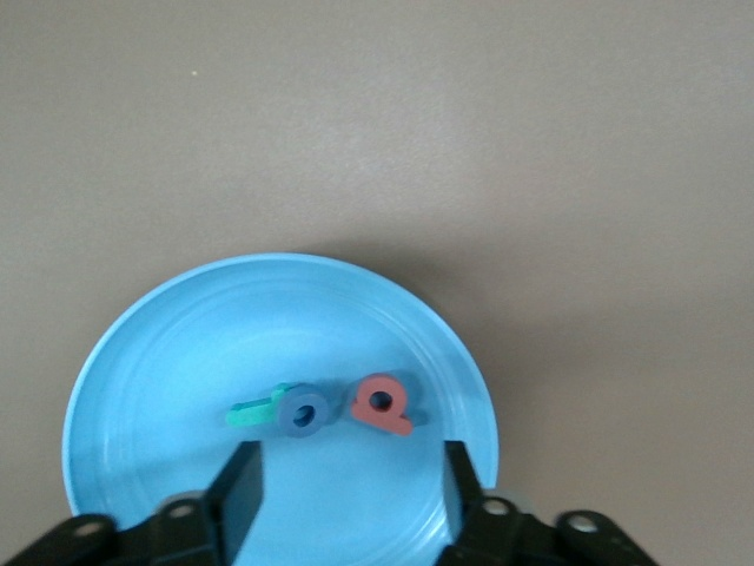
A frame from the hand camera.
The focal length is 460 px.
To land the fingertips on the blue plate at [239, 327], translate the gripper 5.6 cm left, 3.9 cm up and 5.5 cm forward.
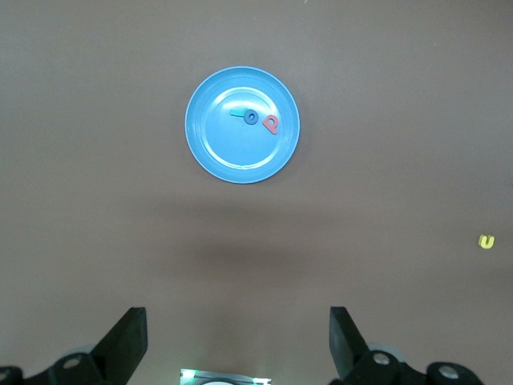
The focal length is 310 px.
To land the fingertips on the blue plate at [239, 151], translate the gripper 2.6 cm left, 10.6 cm up and 40.8 cm forward.
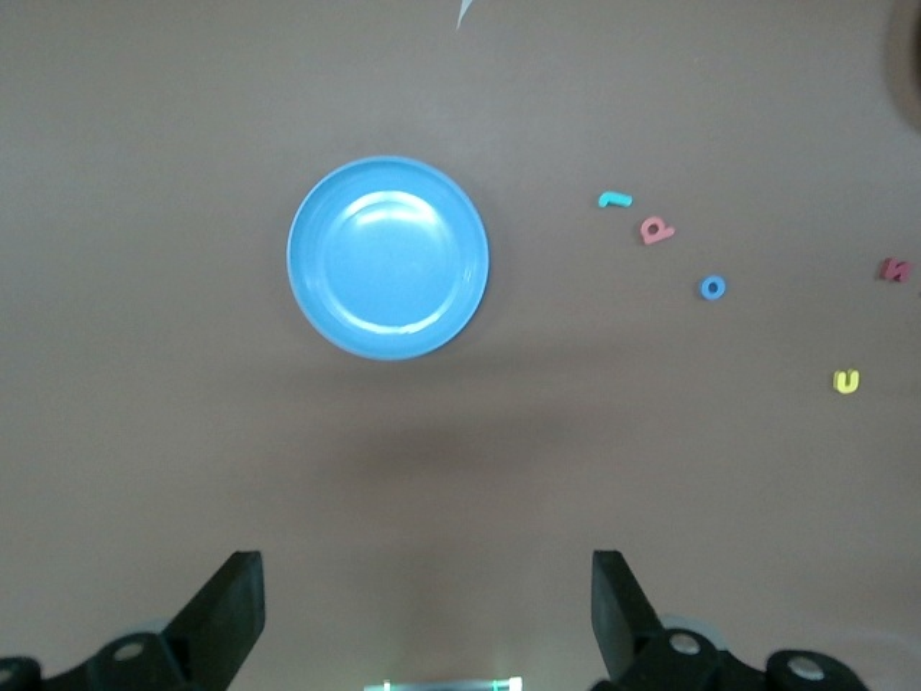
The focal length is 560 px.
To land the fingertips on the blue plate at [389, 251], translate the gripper 6.7 cm left, 12.8 cm up and 41.5 cm forward.
